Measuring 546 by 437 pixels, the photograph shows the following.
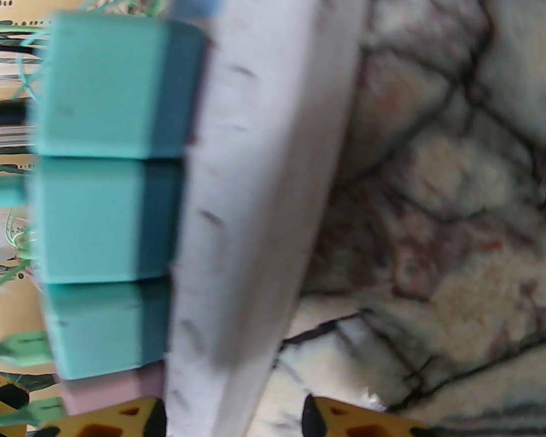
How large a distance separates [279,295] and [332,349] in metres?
0.03

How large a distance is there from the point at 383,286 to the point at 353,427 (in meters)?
0.04

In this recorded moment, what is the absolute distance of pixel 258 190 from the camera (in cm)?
8.4

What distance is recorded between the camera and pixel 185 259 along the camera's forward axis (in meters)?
0.10

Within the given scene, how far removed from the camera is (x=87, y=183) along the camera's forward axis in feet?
0.27

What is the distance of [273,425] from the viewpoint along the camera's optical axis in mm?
131

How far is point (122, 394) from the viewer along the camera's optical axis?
11.3 cm

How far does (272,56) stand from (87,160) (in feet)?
0.18

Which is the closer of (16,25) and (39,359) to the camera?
(39,359)

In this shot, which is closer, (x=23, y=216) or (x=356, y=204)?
(x=356, y=204)

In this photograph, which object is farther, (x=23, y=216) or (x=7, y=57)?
(x=23, y=216)

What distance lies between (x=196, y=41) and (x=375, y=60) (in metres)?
0.05

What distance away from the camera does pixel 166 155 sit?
0.09 meters

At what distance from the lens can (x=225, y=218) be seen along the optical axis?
8.9 cm

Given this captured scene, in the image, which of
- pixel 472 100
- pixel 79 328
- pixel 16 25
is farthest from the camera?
pixel 16 25

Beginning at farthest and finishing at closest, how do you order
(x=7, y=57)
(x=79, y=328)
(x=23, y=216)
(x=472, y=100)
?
(x=23, y=216) → (x=7, y=57) → (x=79, y=328) → (x=472, y=100)

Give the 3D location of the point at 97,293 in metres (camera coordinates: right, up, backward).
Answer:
(-0.055, -0.024, -0.095)

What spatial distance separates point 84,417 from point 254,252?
63mm

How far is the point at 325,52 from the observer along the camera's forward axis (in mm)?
76

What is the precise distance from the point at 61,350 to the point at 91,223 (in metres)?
0.05

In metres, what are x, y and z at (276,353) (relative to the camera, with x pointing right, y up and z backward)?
(0.002, -0.052, -0.123)

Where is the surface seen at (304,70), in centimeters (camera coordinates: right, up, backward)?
(0.8, 3.5, -7.4)

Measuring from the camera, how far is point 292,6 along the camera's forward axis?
0.224 ft
